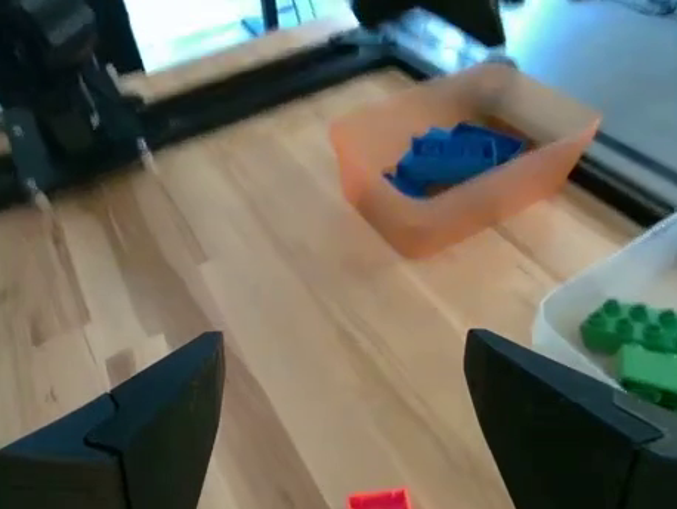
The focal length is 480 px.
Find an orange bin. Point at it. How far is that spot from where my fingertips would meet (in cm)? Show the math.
Where the fingertips would meet: pixel (349, 349), depth ≈ 10.9 cm
Orange bin: pixel (488, 96), depth ≈ 44.9 cm
Forward = object depth − fingertip depth = 44.9 − 10.9 = 34.0 cm
Right of the fingertips ≈ 16.4 cm
Down from the fingertips ≈ -17.9 cm
Straight-line distance = √(forward² + right² + down²) = √(34.0² + 16.4² + (-17.9)²) = 41.8 cm
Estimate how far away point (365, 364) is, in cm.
31.8
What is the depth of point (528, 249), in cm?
37.2
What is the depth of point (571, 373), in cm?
8.1
